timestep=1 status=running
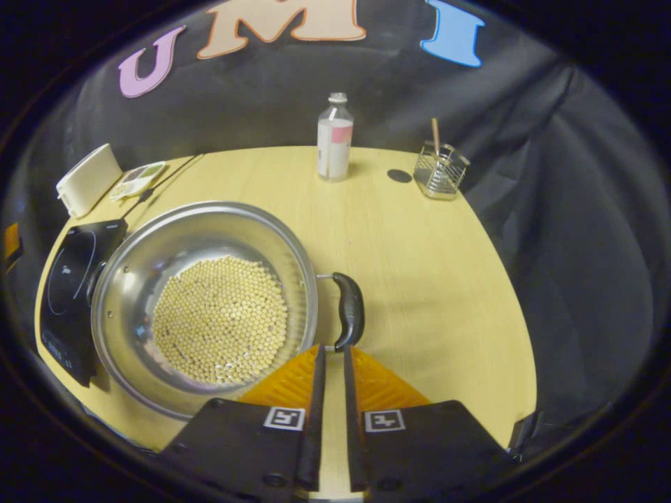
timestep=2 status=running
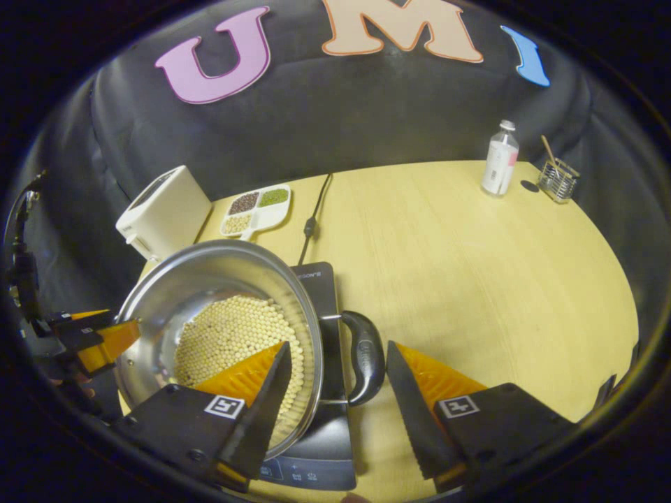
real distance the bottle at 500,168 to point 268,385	51 cm.
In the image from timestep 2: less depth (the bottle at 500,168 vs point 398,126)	The bottle at 500,168.
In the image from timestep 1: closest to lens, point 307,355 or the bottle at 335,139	Point 307,355.
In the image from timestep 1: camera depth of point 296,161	48 cm.
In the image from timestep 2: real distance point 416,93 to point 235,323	58 cm.
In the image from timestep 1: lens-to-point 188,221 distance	25 cm.
